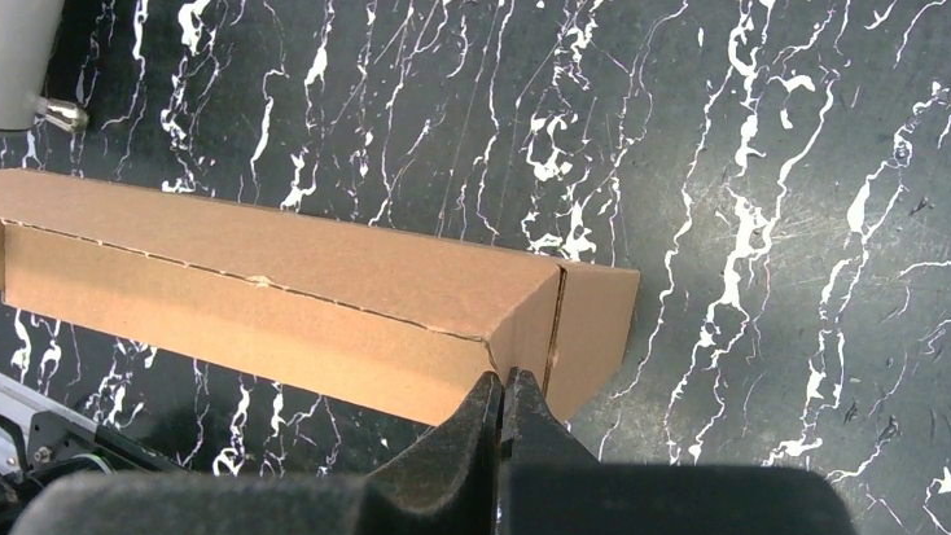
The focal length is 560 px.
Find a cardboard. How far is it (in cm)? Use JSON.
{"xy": [366, 314], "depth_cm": 18.3}
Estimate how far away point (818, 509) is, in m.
0.033
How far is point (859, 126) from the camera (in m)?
0.305
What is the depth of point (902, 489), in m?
0.313
